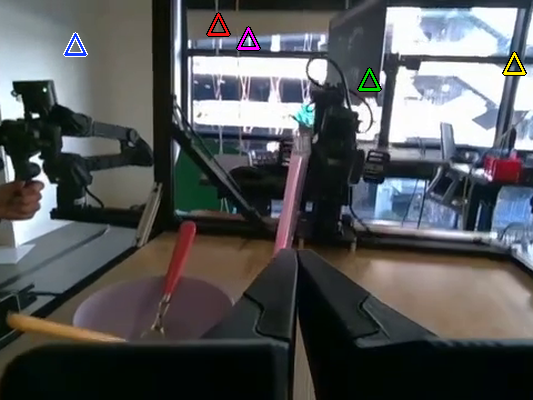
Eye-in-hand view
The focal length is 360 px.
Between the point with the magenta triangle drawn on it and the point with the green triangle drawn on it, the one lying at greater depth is the point with the magenta triangle drawn on it.
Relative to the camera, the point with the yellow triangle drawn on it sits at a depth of 319 cm.
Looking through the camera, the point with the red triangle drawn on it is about 280 cm away.
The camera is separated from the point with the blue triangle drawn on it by 290 cm.
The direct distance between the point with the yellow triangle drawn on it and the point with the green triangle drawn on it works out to 294 cm.
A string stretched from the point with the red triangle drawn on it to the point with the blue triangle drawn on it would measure 119 cm.
